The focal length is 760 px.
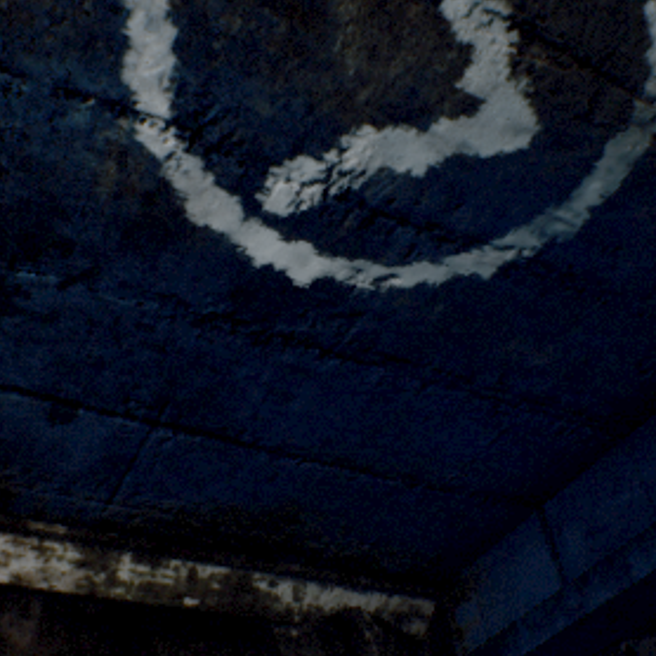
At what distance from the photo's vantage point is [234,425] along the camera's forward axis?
1588mm

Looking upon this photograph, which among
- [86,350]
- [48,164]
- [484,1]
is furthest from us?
[86,350]

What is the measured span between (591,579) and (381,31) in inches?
50.8

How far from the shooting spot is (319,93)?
108cm

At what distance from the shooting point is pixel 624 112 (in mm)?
1159

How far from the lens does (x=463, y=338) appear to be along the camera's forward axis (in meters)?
1.47

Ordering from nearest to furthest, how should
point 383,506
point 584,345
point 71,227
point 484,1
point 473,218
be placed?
point 484,1, point 71,227, point 473,218, point 584,345, point 383,506

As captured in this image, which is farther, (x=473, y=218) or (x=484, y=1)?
(x=473, y=218)

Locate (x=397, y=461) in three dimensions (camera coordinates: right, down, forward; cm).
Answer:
(16, 31, 174)

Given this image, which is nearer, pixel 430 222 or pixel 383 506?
pixel 430 222

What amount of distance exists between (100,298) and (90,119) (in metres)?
0.35

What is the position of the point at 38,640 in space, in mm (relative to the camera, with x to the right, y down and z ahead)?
(-678, 731, 1745)

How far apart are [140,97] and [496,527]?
1.45 metres

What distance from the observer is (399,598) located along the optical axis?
2.18 meters

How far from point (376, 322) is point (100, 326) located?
0.51m

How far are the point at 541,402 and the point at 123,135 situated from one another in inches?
40.7

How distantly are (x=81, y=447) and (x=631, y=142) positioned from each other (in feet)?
3.93

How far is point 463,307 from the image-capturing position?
1416 mm

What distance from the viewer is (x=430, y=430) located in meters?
1.67

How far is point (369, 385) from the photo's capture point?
154 centimetres

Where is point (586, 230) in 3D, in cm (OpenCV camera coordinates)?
(44, -17, 132)

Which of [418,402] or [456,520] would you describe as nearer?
[418,402]

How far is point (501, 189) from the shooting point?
1.24 meters
